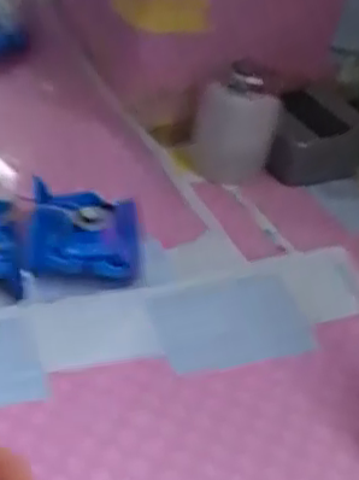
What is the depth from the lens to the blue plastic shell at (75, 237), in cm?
54.7
